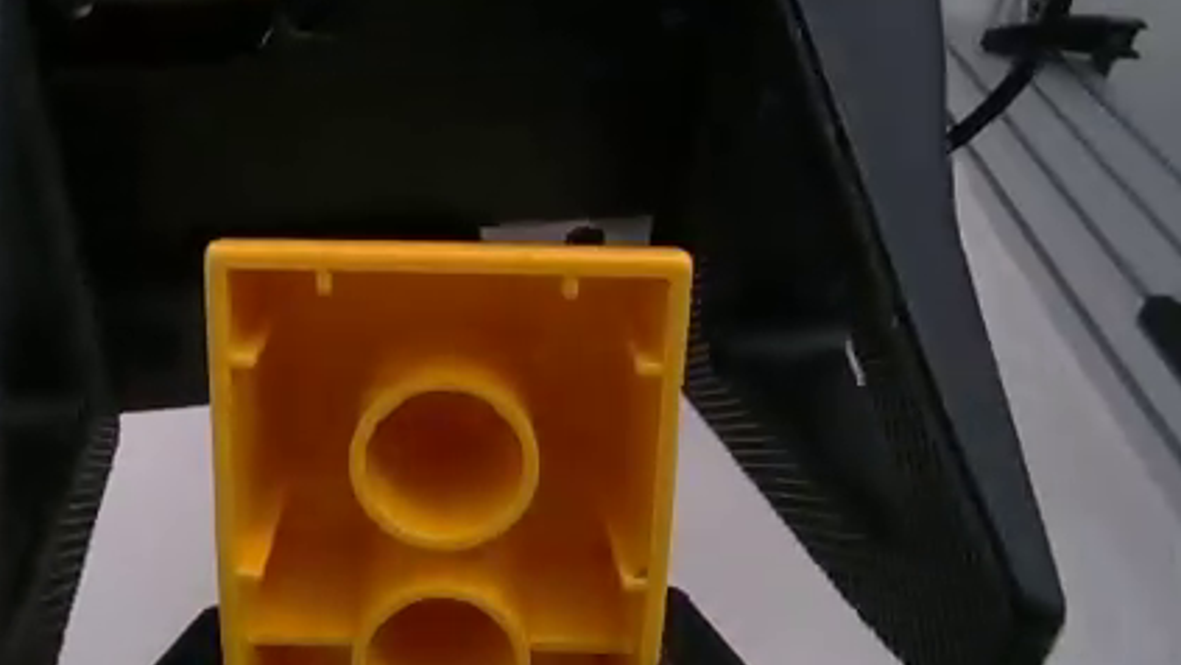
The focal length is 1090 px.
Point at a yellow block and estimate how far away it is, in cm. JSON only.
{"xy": [445, 417], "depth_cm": 8.5}
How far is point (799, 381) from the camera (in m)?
0.107
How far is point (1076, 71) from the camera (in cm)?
80.4
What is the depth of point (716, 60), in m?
0.125
